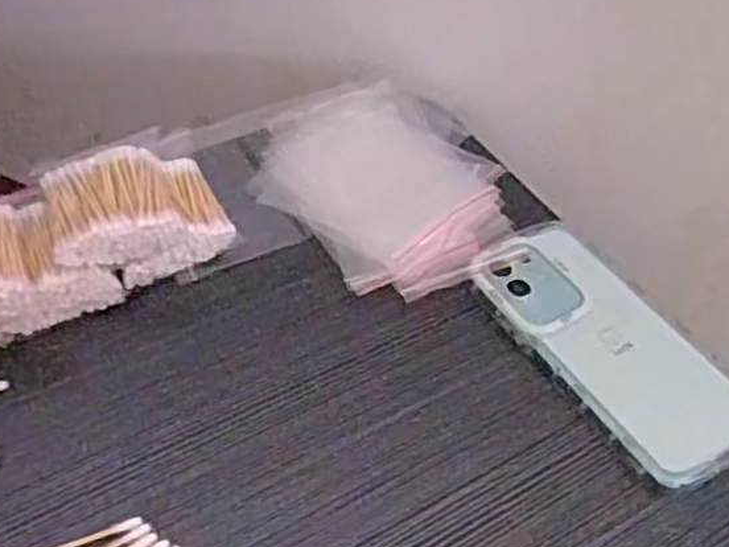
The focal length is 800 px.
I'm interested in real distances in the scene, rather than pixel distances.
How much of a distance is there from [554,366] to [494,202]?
0.380 ft

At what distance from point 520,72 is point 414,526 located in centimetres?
31.9

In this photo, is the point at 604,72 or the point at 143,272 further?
the point at 604,72

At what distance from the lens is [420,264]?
0.46m

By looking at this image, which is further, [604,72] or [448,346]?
[604,72]

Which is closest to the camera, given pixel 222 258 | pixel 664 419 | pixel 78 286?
pixel 664 419

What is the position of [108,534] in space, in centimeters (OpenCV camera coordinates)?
(-11.7, 11.9, 37.0)

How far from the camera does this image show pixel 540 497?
38.8cm

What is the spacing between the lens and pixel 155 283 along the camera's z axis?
467mm

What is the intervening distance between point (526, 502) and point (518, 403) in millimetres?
52

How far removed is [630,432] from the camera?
15.32 inches

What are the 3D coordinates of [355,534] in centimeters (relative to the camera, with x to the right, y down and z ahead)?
(-0.4, 12.5, 38.3)

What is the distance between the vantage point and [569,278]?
0.45m

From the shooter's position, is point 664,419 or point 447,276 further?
point 447,276

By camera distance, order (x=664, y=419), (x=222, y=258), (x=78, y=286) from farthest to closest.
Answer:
(x=222, y=258) > (x=78, y=286) > (x=664, y=419)

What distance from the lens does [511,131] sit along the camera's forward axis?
0.57 meters

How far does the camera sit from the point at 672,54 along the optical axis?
0.49 m

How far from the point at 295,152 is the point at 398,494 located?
236mm

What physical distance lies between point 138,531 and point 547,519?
0.19m

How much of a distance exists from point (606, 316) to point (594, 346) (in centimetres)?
2.2

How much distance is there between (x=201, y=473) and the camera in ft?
1.29

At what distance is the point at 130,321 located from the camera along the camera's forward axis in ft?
1.48

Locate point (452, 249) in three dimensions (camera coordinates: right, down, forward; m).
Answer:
(0.051, -0.014, 0.463)
